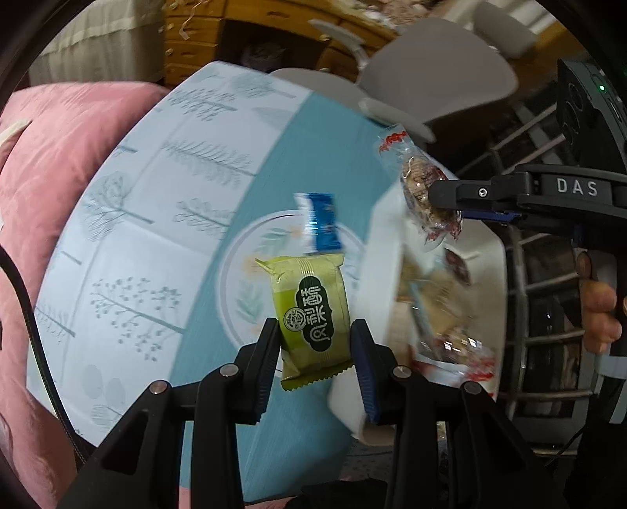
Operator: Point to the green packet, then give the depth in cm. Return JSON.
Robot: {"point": [313, 318], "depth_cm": 11.5}
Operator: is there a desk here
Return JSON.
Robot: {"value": true}
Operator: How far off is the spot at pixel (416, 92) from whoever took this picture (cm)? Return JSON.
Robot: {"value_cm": 54.8}
